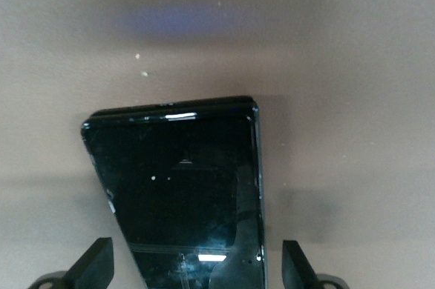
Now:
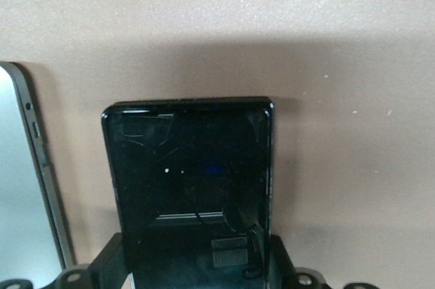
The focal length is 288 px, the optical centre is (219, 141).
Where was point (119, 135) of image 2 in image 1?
moved
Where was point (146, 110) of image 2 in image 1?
moved
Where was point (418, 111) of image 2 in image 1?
out of view
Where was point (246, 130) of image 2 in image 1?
moved
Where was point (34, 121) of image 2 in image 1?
out of view
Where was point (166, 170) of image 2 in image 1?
moved
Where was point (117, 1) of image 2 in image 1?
out of view
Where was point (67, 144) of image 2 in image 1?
out of view
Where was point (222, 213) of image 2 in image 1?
moved
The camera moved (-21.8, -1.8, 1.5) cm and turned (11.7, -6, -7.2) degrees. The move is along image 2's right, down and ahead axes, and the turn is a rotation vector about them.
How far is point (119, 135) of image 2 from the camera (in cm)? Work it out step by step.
Same point in image 1: it moved, so can't triangulate
Estimated depth ≈ 11.4 cm
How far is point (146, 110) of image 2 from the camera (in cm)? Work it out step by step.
Same point in image 1: it moved, so can't triangulate
Estimated depth ≈ 11.0 cm
